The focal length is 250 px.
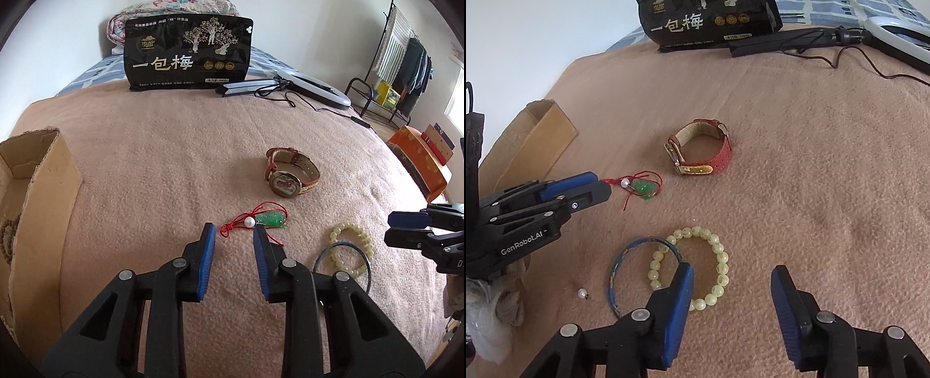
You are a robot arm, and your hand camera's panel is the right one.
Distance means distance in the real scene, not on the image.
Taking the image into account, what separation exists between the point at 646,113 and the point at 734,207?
0.612 ft

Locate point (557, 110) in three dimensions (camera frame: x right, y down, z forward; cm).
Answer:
(-19.8, -11.0, 29.0)

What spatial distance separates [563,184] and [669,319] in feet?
0.597

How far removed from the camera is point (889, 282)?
0.111 metres

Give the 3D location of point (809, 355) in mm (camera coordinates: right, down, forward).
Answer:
(32, 50, 55)

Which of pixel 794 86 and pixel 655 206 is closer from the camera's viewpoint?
pixel 655 206

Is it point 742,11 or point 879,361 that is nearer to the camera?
point 879,361

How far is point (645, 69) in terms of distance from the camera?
0.393 metres

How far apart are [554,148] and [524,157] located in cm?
5.0

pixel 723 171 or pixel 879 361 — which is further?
pixel 723 171

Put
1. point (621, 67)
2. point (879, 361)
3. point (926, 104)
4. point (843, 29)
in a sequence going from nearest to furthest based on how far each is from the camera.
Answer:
1. point (879, 361)
2. point (926, 104)
3. point (843, 29)
4. point (621, 67)

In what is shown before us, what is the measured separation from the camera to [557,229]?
143 mm

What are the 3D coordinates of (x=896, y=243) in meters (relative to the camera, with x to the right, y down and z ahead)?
(0.132, 0.035, 0.122)

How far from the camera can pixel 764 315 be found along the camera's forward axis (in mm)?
130

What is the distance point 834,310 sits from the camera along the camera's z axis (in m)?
0.116

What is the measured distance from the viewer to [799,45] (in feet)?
0.951

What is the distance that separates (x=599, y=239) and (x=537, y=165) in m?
0.175

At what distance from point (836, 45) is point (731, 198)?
0.305 meters

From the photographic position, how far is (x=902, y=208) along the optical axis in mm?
132

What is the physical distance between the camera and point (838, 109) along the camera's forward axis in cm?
20.7

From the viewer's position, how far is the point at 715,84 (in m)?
0.290

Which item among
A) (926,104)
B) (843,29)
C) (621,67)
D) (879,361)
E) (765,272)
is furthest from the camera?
(621,67)

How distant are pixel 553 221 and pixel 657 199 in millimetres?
92
